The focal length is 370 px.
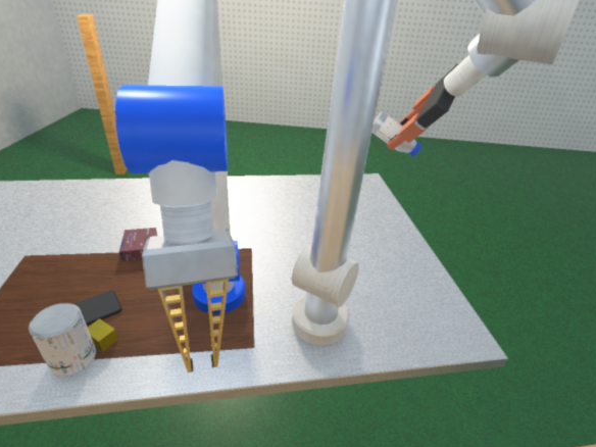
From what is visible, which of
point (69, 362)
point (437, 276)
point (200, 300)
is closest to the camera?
point (69, 362)

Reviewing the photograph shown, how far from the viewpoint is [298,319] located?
2.430 ft

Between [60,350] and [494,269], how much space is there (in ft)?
7.017

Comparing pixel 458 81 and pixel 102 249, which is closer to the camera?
pixel 458 81

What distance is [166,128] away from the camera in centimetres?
33.3

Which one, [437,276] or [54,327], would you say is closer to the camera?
[54,327]

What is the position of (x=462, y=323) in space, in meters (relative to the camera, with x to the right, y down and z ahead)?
(0.356, 0.215, 0.799)

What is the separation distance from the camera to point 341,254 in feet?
2.118

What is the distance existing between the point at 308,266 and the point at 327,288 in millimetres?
51

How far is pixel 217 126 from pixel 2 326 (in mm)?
705

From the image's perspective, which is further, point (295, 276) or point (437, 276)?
point (437, 276)

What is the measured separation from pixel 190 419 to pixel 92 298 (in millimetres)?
779

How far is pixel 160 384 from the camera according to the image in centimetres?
65.4

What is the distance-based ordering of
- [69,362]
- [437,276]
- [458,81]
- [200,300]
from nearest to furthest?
1. [458,81]
2. [69,362]
3. [200,300]
4. [437,276]

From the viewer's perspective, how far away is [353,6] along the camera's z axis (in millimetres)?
462

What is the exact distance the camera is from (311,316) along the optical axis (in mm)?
731

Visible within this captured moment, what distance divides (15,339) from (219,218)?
448 millimetres

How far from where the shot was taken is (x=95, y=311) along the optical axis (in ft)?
2.521

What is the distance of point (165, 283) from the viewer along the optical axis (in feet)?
1.253

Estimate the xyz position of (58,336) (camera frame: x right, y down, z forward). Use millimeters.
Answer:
(-381, 180, 602)

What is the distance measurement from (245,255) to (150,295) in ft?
0.789

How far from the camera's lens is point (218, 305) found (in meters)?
0.432

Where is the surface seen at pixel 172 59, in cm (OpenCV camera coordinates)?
(-12.5, -16.4, 37.4)
